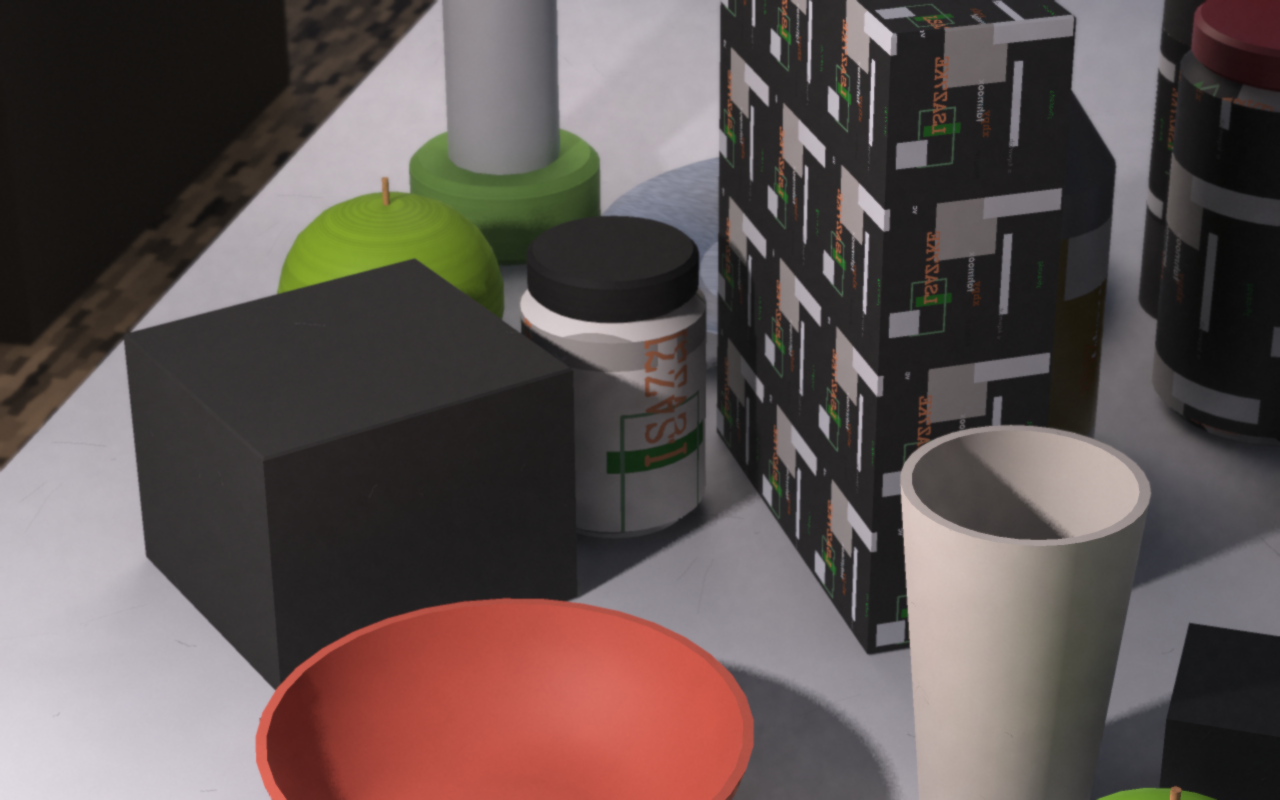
Which is farther away in this picture, the spot at column 985, row 224 or the spot at column 207, row 208? the spot at column 207, row 208
Which is farther away in this picture, the spot at column 712, row 309 or the spot at column 317, row 389? the spot at column 712, row 309
distance the box located at column 351, row 460 and the jar located at column 626, row 365
(Unit: centimetres) ~11.2 cm
